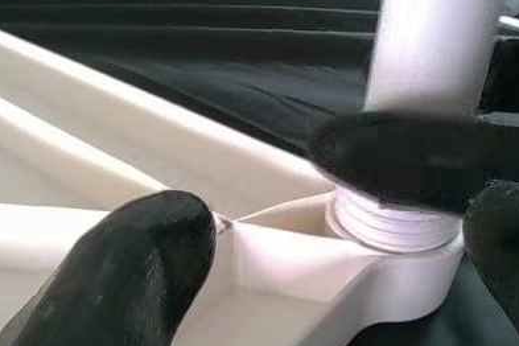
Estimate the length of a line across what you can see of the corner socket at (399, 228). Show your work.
Actual size ≈ 4.5 cm
Edges: (326, 209), (449, 242)
Size in the image = √((449 - 326)² + (242 - 209)²) = 127 px
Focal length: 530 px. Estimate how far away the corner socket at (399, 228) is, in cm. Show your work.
Depth = focal length · actual size / size in the image = 530 · 4.5 / 127 = 18.8 cm
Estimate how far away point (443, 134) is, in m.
0.146
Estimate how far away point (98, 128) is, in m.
0.277
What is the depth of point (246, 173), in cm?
23.6
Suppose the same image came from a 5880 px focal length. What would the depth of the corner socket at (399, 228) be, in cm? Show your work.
Depth = focal length · actual size / size in the image = 5880 · 4.5 / 127 = 208.3 cm
